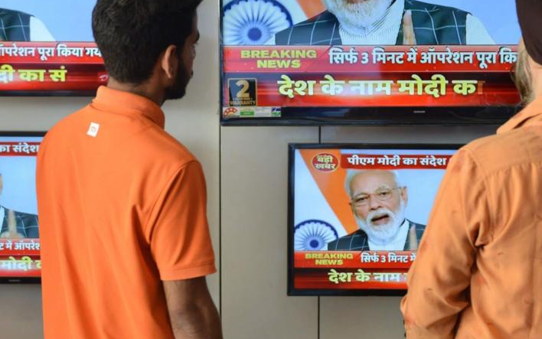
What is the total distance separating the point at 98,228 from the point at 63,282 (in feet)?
0.54

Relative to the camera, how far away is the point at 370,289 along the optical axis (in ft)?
8.95

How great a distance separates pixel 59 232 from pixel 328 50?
4.46 ft

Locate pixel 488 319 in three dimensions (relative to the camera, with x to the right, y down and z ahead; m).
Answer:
(0.37, 0.26, 1.40)

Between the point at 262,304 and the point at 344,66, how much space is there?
88cm

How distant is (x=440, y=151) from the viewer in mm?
2746

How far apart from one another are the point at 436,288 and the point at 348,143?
4.40 feet

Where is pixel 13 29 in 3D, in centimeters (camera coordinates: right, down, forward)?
(-84, -46, 256)

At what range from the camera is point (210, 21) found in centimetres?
275

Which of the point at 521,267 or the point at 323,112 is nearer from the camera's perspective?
the point at 521,267

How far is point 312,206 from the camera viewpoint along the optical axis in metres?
2.72

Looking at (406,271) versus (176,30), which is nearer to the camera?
(176,30)

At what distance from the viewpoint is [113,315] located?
1.49m

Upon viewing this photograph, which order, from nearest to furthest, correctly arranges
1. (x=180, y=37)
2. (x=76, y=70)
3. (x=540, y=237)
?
(x=540, y=237), (x=180, y=37), (x=76, y=70)

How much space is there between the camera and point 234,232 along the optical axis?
2812 mm

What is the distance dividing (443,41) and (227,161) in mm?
820

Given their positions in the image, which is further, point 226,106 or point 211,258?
point 226,106

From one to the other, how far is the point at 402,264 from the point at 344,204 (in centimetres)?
28

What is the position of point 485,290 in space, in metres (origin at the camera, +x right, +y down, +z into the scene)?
(0.36, 0.21, 1.40)

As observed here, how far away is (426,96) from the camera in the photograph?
107 inches

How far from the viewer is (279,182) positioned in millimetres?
2818

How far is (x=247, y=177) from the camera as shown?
281 centimetres

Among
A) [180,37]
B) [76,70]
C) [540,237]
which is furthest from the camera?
[76,70]
